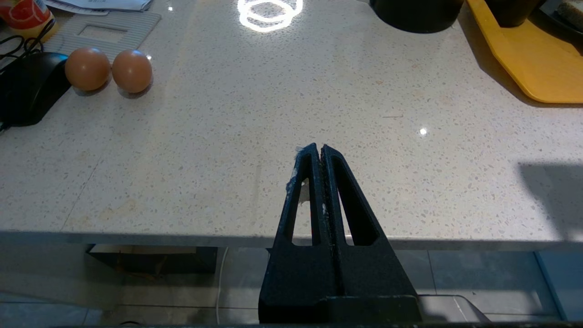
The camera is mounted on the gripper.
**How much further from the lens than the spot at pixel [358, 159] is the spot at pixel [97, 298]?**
approximately 62.9 cm

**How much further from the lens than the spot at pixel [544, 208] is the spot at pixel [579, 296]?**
approximately 66.0 cm

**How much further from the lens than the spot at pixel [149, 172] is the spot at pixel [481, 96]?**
approximately 6.0 cm

